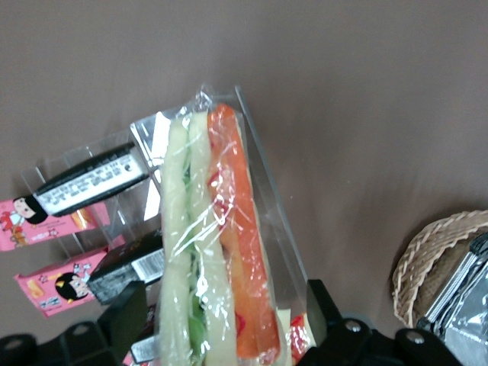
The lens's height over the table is 351 millimetres.
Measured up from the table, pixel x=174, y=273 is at 228 millimetres.
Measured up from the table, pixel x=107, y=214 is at 50 millimetres.
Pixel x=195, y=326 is 246 millimetres above the table.
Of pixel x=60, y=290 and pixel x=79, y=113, pixel x=79, y=113 is lower.
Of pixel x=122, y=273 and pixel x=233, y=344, pixel x=122, y=273 is lower.
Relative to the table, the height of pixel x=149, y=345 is 145 millimetres.
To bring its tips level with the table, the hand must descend 213 millimetres.
